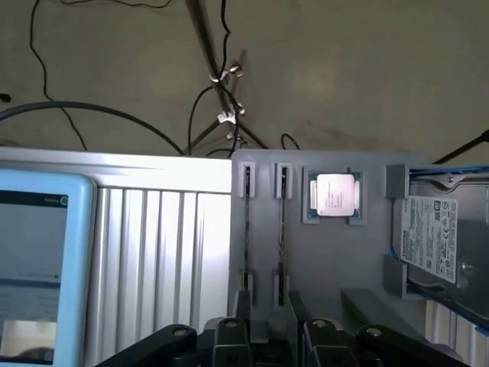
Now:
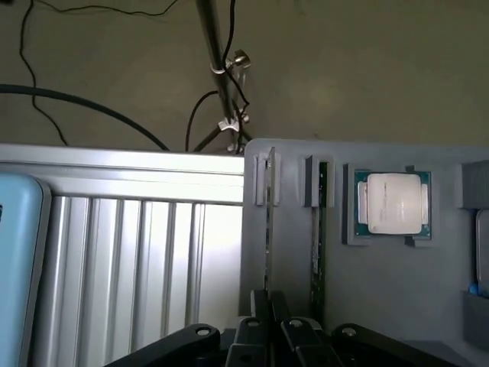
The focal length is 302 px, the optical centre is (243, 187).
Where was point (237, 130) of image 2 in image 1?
[234, 122]
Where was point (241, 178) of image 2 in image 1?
[230, 176]
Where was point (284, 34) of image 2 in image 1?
[280, 26]
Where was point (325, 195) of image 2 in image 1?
[285, 190]
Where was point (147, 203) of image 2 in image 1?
[164, 193]
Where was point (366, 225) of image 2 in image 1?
[315, 210]
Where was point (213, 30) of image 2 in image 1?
[210, 54]
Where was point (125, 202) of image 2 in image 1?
[148, 192]
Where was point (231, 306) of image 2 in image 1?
[223, 265]
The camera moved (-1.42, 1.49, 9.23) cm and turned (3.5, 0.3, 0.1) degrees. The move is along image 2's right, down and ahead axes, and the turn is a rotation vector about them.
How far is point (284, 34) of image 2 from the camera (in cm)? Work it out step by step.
Same point in image 1: (280, 26)
Lens distortion: small
Without the rotation = (280, 26) rotated by (-3.5, -0.3, -0.1) degrees = (277, 49)
Parallax in y = 49 - 34 = 15 px
Pixels from centre = 49 - 187 = -138 px
Depth = (focal length × move down - pixels from centre × move ahead) / parallax = (302 × 1.49 - (-138) × 9.23) / 15 = (449.98 - (-1273.74)) / 15 = 1723.72 / 15 = 114.9 cm
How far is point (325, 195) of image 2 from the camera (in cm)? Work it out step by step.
Same point in image 1: (285, 190)
Lens distortion: small
Without the rotation = (285, 190) rotated by (-3.5, -0.3, -0.1) degrees = (284, 208)
Parallax in x = 284 - 325 = -41 px
Pixels from centre = 284 - 243 = 41 px
Depth = (focal length × move right - pixels from centre × move ahead) / parallax = (302 × (-1.42) - 41 × 9.23) / (-41) = (-428.84 - 378.43) / (-41) = -807.27 / (-41) = 19.7 cm
